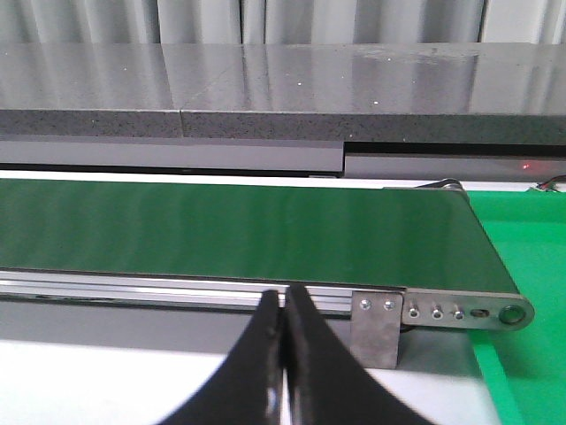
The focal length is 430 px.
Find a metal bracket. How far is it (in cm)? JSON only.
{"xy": [376, 310], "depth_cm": 28.8}
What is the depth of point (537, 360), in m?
0.31
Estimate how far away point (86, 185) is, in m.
0.44
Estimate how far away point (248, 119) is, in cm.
56.6
